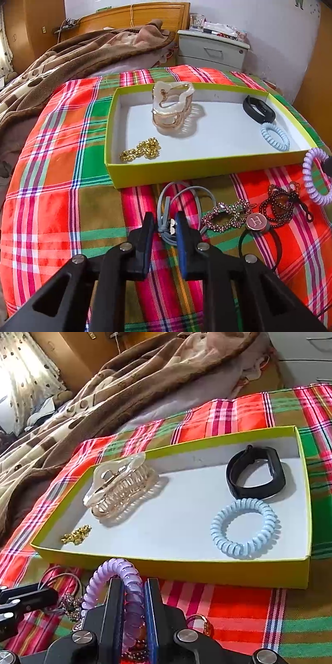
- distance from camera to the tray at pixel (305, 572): 12.8 centimetres.
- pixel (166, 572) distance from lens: 18.1 centimetres.
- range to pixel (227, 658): 6.9 centimetres.
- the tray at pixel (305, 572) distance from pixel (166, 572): 9.9 centimetres.
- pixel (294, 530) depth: 17.4 centimetres.
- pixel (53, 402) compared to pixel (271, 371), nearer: Pixel (271, 371).
